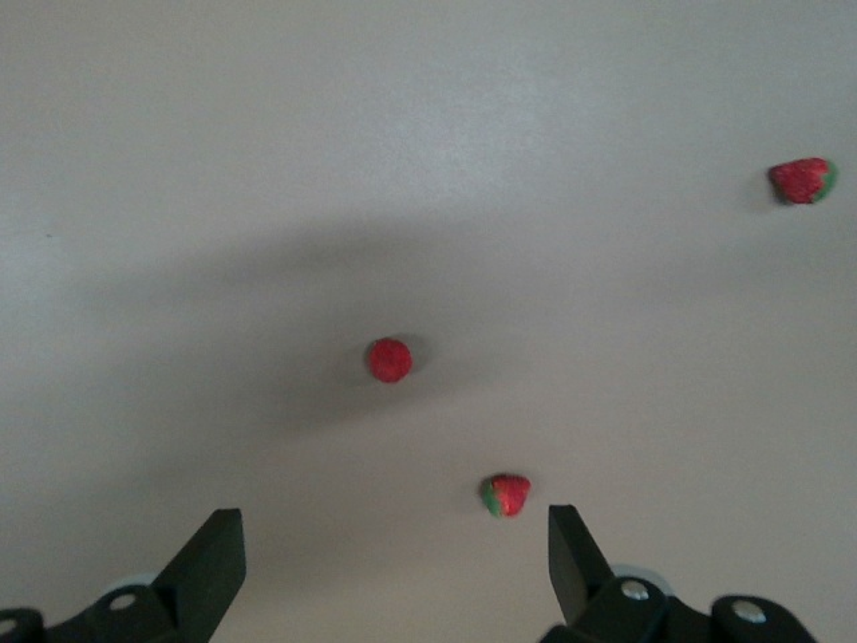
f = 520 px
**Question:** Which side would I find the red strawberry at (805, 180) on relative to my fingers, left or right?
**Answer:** Right.

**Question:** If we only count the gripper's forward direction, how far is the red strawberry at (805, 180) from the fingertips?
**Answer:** 21.2 centimetres.

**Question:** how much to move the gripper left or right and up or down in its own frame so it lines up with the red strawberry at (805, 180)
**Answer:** Right 27.5 centimetres, then up 13.7 centimetres.

